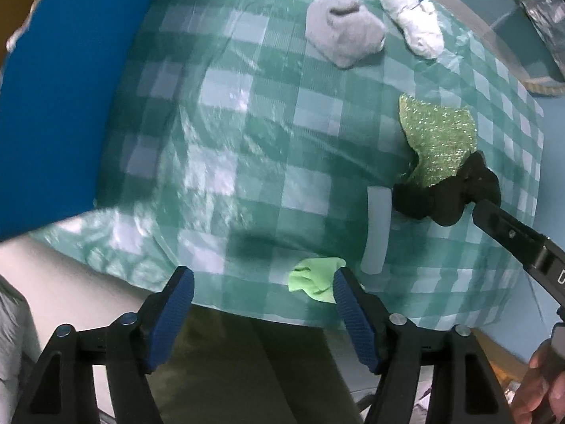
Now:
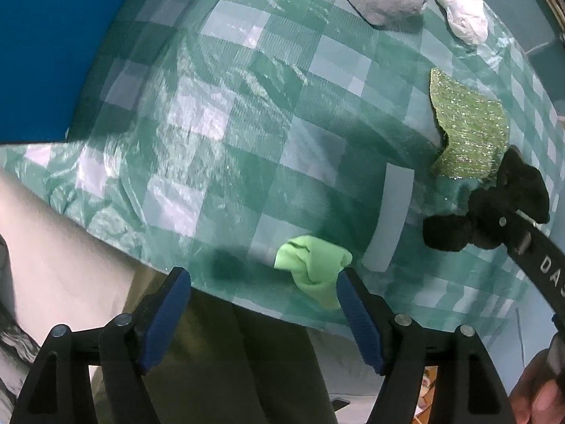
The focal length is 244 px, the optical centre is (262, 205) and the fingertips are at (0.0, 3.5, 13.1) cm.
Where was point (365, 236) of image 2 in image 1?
[359, 246]
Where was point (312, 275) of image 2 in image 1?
[319, 286]
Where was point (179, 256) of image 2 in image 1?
[213, 290]
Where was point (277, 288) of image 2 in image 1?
[296, 303]
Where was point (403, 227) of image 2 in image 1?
[389, 234]
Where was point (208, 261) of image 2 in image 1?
[238, 290]
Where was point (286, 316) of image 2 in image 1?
[307, 321]
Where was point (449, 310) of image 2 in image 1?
[448, 292]
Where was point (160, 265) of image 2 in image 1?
[200, 300]
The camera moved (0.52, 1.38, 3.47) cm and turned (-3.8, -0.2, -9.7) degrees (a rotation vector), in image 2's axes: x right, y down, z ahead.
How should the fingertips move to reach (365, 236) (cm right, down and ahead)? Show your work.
Same point in image 1: (359, 246)
Lens distortion: small
With the camera's turn undone = (359, 246) rotated by (3.8, 0.2, 9.7) degrees = (352, 245)
Disparity in x = 352 − 365 = -13 px
Pixels from centre = 352 − 262 = 90 px
Depth = (focal length × move right − pixels from centre × move ahead) / disparity = (244 × 0.52 − 90 × 3.47) / (-13) = (126.88 − 312.3) / (-13) = -185.42 / (-13) = 14.3 cm
Right of the camera ≈ 6.4 cm
Down from the camera ≈ 1.9 cm
Offset = (right, down, depth) − fingertips = (6.4, 1.9, 14.3) − (0.0, 3.5, 13.1) = (6.4, -1.6, 1.2) cm
Would closing now pinch that exact spot? no
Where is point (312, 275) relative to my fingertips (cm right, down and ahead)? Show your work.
Same point in image 1: (319, 286)
Lens distortion: small
With the camera's turn undone = (319, 286) rotated by (3.8, 0.2, 9.7) degrees = (306, 277)
Disparity in x = 306 − 312 = -6 px, too small to triangulate
Depth ≈ 13.4 cm
Right of the camera ≈ 2.9 cm
Down from the camera ≈ 4.0 cm
Offset = (right, down, depth) − fingertips = (2.9, 4.0, 13.4) − (0.0, 3.5, 13.1) = (2.9, 0.5, 0.3) cm
Would closing now pinch that exact spot? maybe
